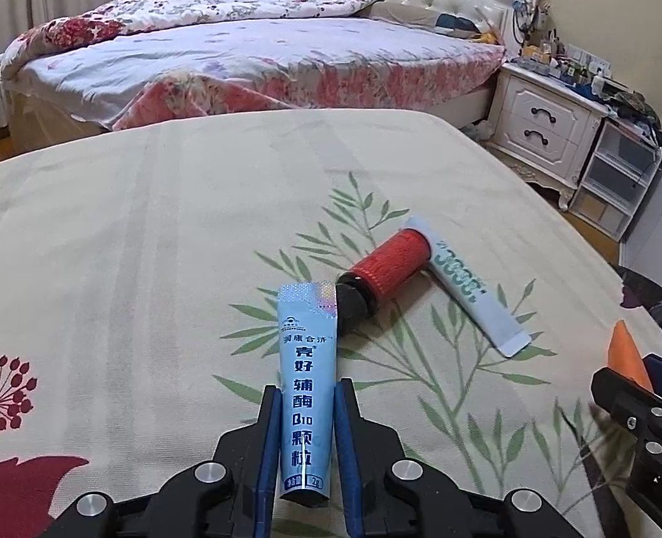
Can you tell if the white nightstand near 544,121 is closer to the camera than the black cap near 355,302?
no

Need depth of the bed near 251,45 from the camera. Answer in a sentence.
Along the camera's viewing axis, the bed near 251,45 is 29.4in out.

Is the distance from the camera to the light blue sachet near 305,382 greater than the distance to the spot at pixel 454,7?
no

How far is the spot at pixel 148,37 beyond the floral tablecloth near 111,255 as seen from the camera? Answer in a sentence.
Along the optical axis, the spot at pixel 148,37 is offset behind the floral tablecloth near 111,255 by 28.0in.

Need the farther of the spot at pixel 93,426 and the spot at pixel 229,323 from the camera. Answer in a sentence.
For the spot at pixel 93,426 versus the spot at pixel 229,323, the deeper object is the spot at pixel 229,323.

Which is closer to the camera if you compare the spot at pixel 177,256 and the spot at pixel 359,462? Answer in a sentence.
In the comparison between the spot at pixel 177,256 and the spot at pixel 359,462, the closer to the camera is the spot at pixel 359,462.

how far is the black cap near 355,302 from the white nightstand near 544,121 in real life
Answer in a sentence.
The black cap near 355,302 lies at a distance from the white nightstand near 544,121 of about 71.4in.

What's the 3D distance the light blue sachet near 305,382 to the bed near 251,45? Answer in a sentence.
The distance separating the light blue sachet near 305,382 and the bed near 251,45 is roughly 33.0in.

